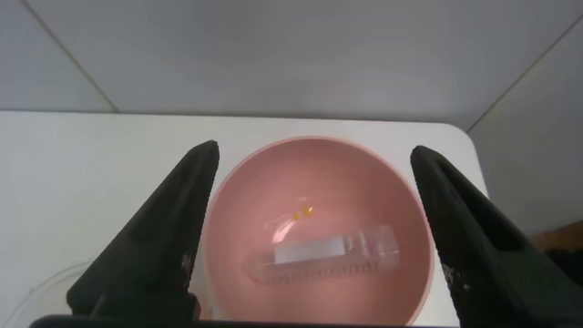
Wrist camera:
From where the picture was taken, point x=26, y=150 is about 30.1 cm away.
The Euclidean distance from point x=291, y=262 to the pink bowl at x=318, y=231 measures 3.5 cm.
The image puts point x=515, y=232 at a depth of 7.6 cm.
